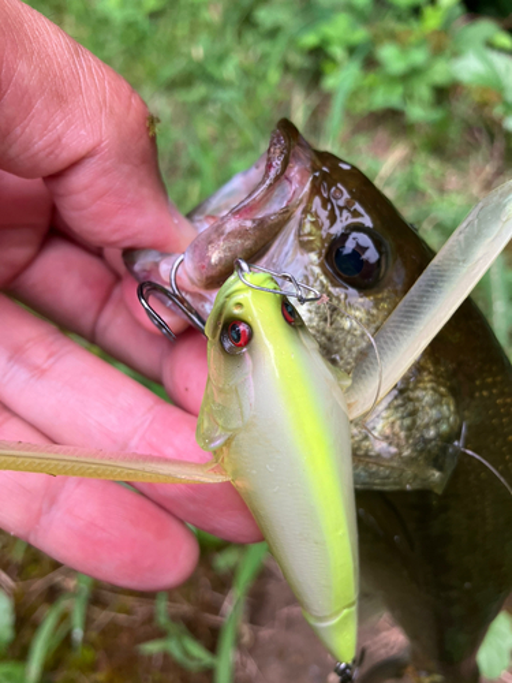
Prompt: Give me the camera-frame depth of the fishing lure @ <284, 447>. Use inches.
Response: Roughly 6.2 in.

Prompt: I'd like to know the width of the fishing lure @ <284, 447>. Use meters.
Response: Roughly 0.028 m.

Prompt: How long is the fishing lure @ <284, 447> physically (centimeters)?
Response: Roughly 8.8 cm.

